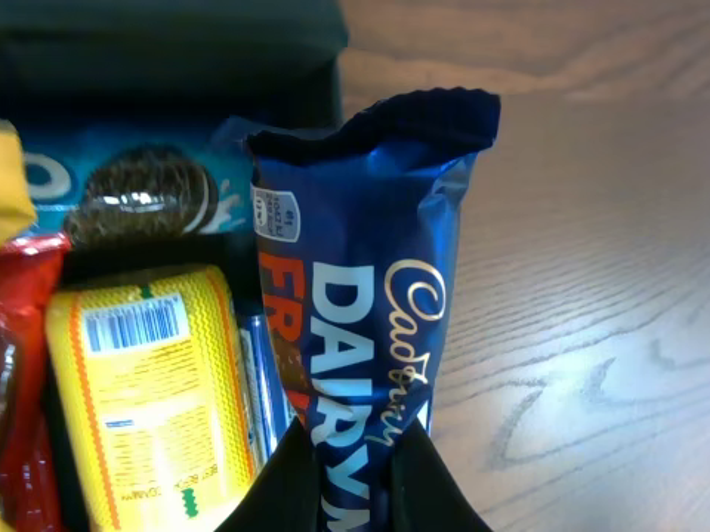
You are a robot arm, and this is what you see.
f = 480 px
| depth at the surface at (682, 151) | 36 cm |
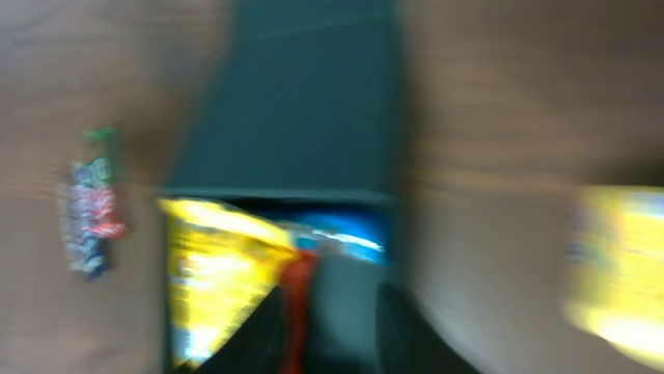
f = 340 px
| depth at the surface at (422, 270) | 28 cm |
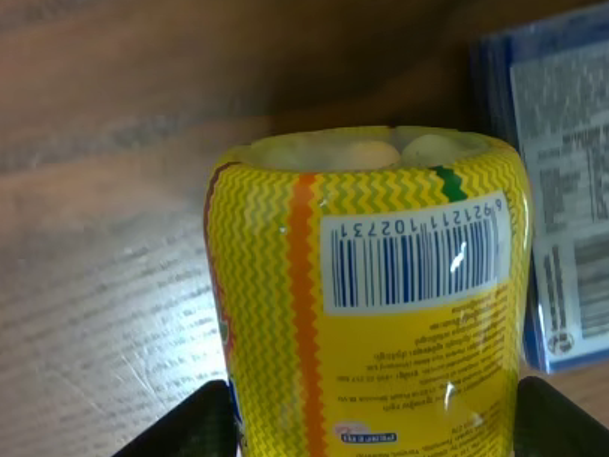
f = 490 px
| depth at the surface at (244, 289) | 8 cm |
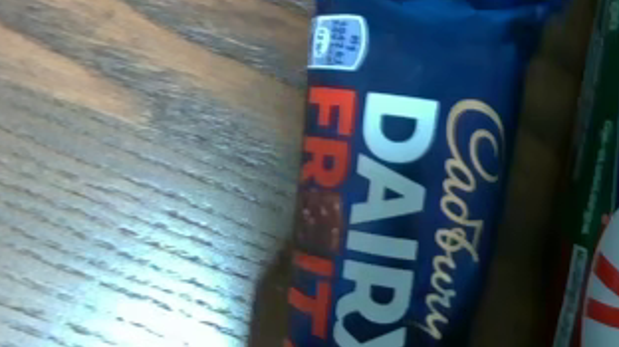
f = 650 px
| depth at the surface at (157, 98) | 11 cm |
